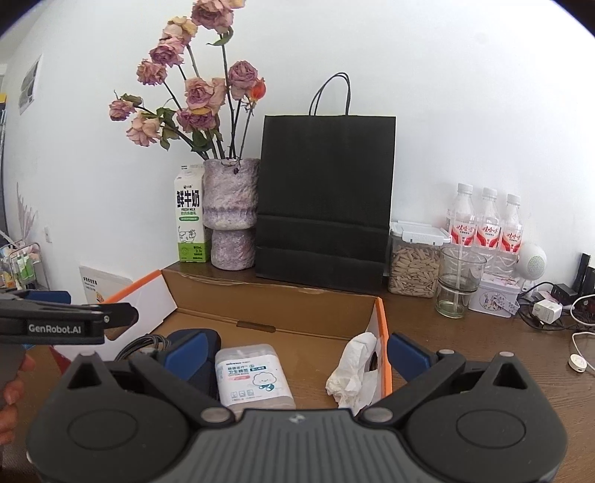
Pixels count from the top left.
Question: Need depth of the surface at 135,290 from the camera.
A. 34.0 cm
B. 19.9 cm
Answer: A.

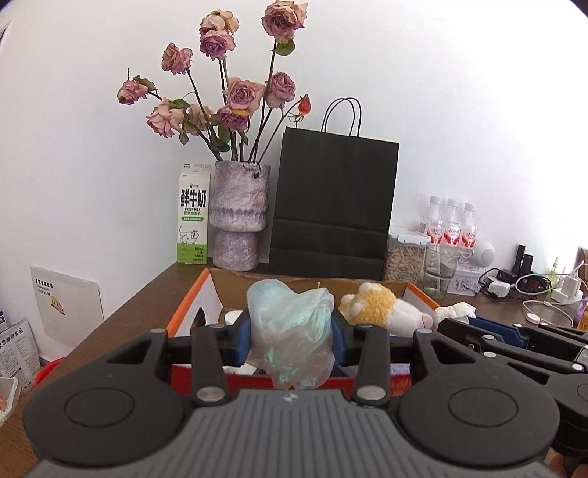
Question: Need depth of the surface at 307,35 from the camera.
A. 57.5 cm
B. 29.5 cm
Answer: A.

